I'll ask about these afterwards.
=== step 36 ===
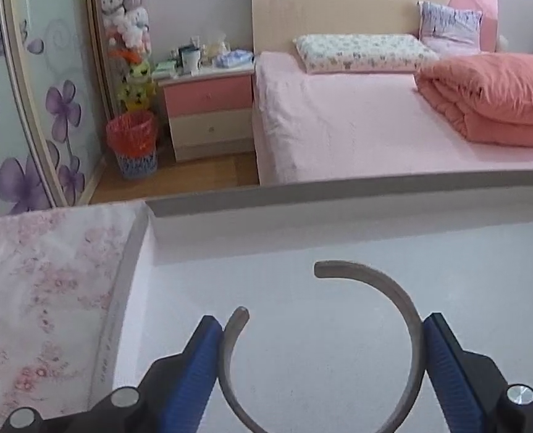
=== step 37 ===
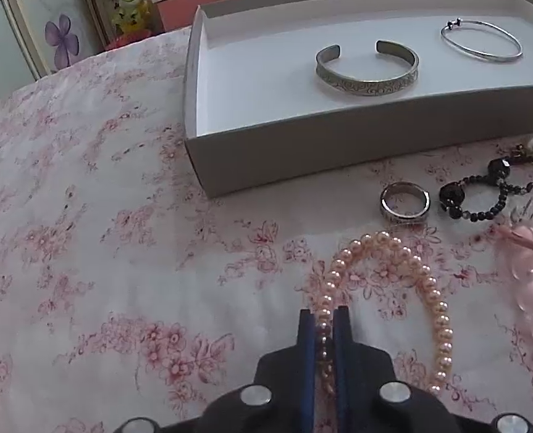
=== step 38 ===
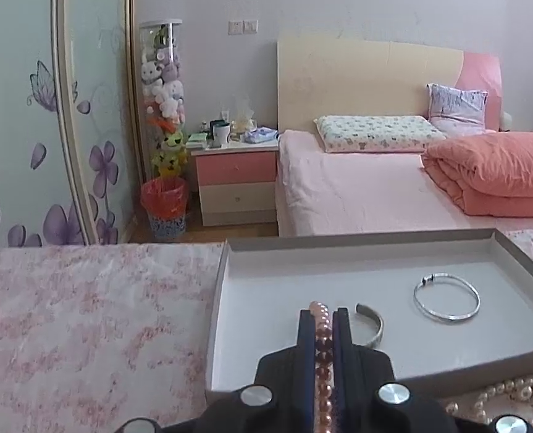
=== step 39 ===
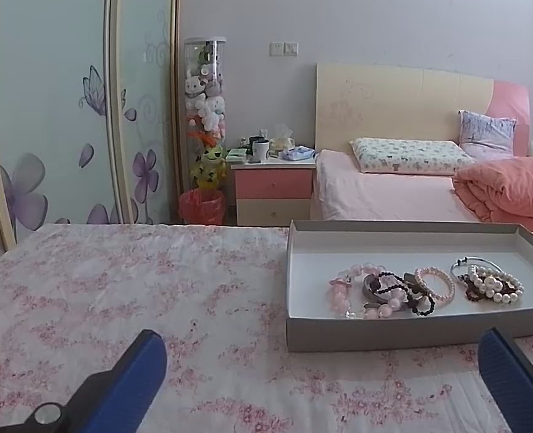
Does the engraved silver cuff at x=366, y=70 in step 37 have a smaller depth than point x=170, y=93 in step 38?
yes

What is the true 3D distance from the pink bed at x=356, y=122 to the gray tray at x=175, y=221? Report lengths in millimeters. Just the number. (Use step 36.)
1017

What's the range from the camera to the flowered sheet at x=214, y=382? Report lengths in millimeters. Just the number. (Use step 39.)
268

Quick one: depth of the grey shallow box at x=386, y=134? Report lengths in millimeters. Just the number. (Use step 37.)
161

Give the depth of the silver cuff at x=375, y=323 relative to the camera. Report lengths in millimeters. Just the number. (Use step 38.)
320

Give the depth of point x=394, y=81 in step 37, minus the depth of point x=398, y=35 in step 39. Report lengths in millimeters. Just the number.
-1900

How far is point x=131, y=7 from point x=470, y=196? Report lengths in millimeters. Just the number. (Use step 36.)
1915

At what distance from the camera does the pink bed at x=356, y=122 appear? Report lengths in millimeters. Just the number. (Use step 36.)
1154

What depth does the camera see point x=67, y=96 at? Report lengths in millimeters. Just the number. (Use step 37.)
304

